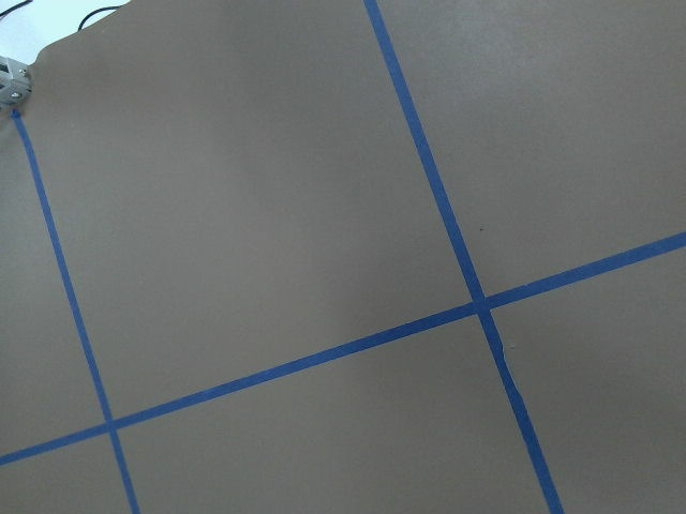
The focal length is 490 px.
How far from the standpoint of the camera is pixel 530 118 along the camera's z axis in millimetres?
384

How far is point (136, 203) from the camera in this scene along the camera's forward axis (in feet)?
1.647

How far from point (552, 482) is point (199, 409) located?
0.316 metres

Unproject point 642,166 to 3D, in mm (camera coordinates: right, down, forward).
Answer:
(219, -65, 360)

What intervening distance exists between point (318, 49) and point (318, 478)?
1.252 ft

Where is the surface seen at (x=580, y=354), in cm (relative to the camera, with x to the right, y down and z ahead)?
(17.9, 7.5, 37.3)

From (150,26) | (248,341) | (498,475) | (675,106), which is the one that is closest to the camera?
(675,106)

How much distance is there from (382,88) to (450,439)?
29.9 centimetres

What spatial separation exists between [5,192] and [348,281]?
41.8cm

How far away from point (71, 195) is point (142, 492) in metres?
0.318

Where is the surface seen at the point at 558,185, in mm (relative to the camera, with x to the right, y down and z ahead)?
(165, -53, 378)

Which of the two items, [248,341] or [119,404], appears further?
[119,404]

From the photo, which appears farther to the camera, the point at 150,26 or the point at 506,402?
the point at 150,26

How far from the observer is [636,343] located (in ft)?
1.187

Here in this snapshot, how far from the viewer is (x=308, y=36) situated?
0.443 meters

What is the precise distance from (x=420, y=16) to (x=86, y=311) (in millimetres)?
438

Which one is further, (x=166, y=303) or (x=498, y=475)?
(x=166, y=303)

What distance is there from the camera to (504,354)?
1.282 feet

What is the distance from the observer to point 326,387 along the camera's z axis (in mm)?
437

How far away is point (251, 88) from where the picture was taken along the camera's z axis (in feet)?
1.512

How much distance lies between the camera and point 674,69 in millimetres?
354

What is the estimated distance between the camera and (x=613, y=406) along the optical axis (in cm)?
36.6

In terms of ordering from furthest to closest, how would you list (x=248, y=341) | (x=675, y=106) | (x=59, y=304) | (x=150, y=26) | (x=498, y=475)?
1. (x=59, y=304)
2. (x=150, y=26)
3. (x=248, y=341)
4. (x=498, y=475)
5. (x=675, y=106)
